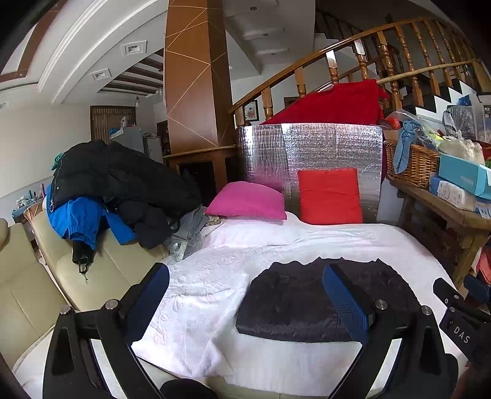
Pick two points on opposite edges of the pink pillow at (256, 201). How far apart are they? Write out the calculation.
True span ≈ 35.9 cm
Edge pixels: (213, 199), (284, 203)
Apparent span = √((284 - 213)² + (203 - 199)²) = 71 px
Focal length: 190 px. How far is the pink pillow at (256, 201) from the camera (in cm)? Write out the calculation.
Distance from the camera = focal length × true span / apparent span = 190 × 35.9 / 71 = 96.1 cm
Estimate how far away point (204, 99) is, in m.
1.011
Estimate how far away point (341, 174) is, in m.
1.089
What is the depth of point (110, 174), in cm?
57.3
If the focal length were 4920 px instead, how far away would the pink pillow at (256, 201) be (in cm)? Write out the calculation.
Distance from the camera = focal length × true span / apparent span = 4920 × 35.9 / 71 = 2487.7 cm
